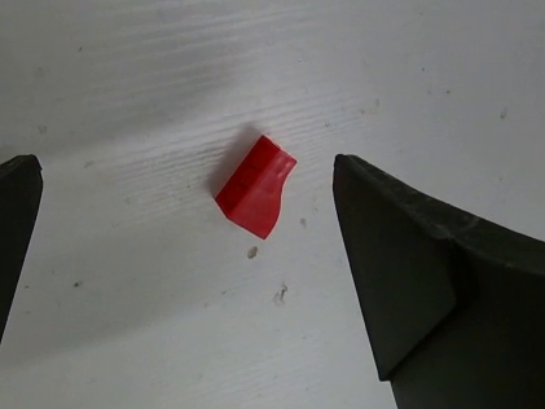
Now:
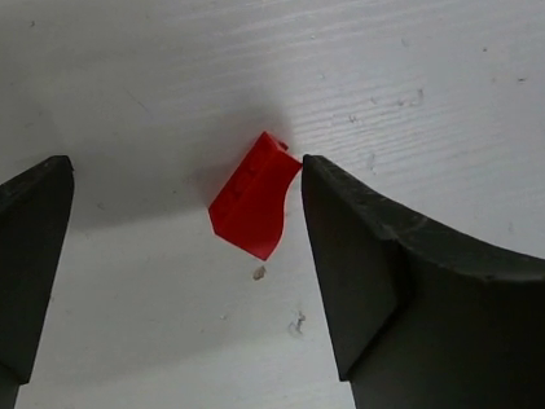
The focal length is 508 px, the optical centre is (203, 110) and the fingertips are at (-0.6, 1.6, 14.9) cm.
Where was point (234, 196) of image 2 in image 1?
[242, 188]
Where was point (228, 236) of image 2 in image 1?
[236, 221]
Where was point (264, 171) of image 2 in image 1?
[269, 168]
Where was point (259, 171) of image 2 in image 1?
[264, 167]
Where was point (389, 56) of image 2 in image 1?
[353, 73]
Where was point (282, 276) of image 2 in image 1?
[273, 253]
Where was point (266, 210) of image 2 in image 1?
[268, 200]
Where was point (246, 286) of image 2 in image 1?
[240, 263]
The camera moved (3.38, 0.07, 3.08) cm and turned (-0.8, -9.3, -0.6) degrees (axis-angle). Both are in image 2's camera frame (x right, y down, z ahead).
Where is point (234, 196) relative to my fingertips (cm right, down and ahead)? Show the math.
Match in image 1: (242, 188)
Lens distortion: small
With the camera's turn undone = (242, 188) rotated by (0.8, 9.3, 0.6) degrees = (326, 184)
Shift in x = 326 - 234 = 92 px
Pixels from centre = 326 - 203 = 123 px
Depth = (focal length × move right - pixels from centre × move ahead) / shift = (508 × 3.38 - 123 × 3.08) / 92 = (1717.04 - 378.84) / 92 = 1338.2 / 92 = 14.5 cm
Right of the camera = (x - centre x) × depth / focal length = (234 - 203) × 14.5 / 508 = 0.9 cm
Down from the camera = (y - centre y) × depth / focal length = (196 - 110) × 14.5 / 508 = 2.5 cm
From the fingertips = (right, down, depth) - fingertips = (0.9, 2.5, 14.5) - (-0.6, 1.6, 14.9) = (1.5, 0.9, -0.4) cm
Would closing now pinch that exact spot? yes
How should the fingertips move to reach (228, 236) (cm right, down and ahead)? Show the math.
Match in image 1: (236, 221)
Lens distortion: small
With the camera's turn undone = (236, 221) rotated by (0.8, 9.3, 0.6) degrees = (319, 217)
Shift in x = 319 - 228 = 91 px
Pixels from centre = 319 - 203 = 116 px
Depth = (focal length × move right - pixels from centre × move ahead) / shift = (508 × 3.38 - 116 × 3.08) / 91 = (1717.04 - 357.28) / 91 = 1359.76 / 91 = 14.9 cm
Right of the camera = (x - centre x) × depth / focal length = (228 - 203) × 14.9 / 508 = 0.7 cm
Down from the camera = (y - centre y) × depth / focal length = (236 - 110) × 14.9 / 508 = 3.7 cm
From the fingertips = (right, down, depth) - fingertips = (0.7, 3.7, 14.9) - (-0.6, 1.6, 14.9) = (1.3, 2.1, 0.0) cm
Would closing now pinch that exact spot? maybe
